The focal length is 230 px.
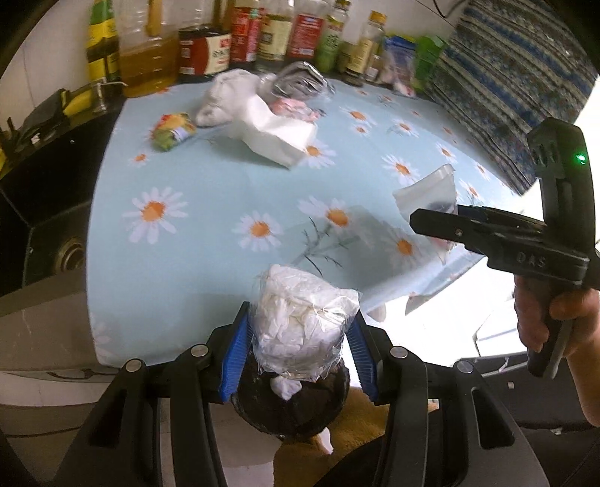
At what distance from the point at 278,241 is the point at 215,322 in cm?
8.3

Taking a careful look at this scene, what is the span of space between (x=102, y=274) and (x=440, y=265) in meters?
0.328

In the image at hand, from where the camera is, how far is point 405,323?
3.593 ft

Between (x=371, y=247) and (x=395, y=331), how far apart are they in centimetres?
104.4

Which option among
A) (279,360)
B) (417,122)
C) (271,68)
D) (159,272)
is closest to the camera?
(279,360)

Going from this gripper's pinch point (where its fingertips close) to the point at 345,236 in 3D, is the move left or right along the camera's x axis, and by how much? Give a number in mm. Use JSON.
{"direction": "right", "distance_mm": 40}

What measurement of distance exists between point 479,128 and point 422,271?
0.630 m

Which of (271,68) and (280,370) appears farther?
(271,68)

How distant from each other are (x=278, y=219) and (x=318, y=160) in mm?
99

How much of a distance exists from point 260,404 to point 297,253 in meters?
0.439

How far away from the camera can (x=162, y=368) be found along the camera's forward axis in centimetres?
6.6

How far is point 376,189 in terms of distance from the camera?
24.9cm

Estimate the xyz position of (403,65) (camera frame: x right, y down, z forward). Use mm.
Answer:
(272, -490, 422)

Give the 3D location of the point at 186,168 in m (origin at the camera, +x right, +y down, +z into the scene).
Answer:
(-0.118, -0.085, 0.209)

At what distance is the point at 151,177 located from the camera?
0.194m

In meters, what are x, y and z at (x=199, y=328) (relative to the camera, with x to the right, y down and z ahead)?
(-0.071, 0.055, 0.146)

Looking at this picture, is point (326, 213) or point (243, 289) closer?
point (243, 289)

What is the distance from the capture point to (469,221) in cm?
11.7

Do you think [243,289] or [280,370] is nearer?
[280,370]

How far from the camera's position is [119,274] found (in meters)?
0.145

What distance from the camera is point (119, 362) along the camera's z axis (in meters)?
0.117

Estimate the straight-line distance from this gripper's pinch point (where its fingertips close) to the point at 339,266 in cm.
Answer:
7.3

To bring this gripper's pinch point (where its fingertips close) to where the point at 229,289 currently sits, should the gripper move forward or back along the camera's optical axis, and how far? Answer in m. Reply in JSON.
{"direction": "forward", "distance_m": 0.033}

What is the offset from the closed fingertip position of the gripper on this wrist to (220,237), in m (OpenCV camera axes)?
(-0.066, -0.046, 0.051)

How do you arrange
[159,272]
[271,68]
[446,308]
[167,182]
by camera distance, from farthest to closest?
1. [446,308]
2. [271,68]
3. [167,182]
4. [159,272]

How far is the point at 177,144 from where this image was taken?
0.729 ft

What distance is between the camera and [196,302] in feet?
0.503
